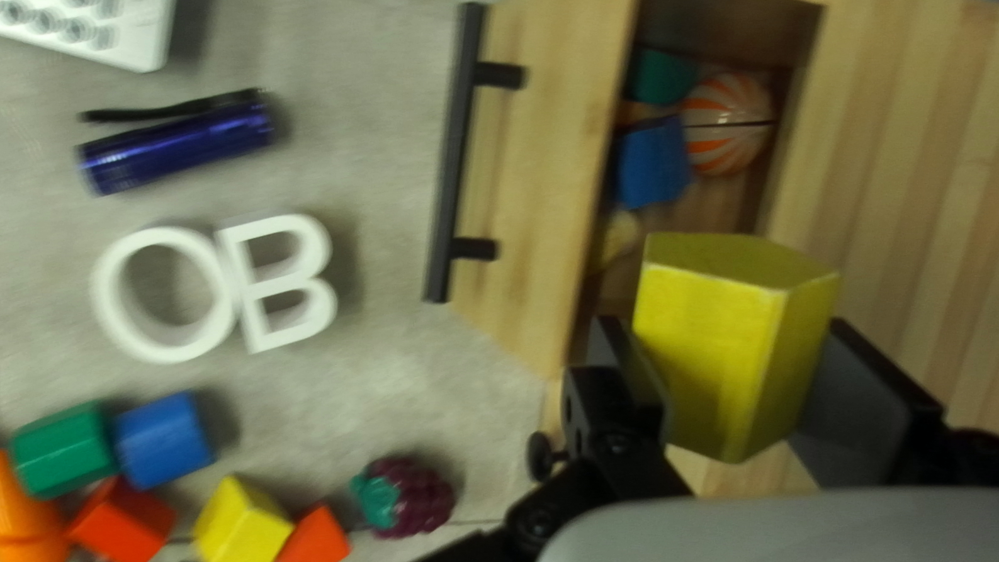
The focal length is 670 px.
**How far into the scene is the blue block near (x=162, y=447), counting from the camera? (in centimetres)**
34.7

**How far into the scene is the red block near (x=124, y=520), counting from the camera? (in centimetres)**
34.9

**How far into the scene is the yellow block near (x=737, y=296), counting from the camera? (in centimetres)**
12.9

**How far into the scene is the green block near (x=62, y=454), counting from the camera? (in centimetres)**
33.1

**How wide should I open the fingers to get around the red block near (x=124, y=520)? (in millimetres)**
45

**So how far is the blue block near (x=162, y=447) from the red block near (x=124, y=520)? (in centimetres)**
4.3

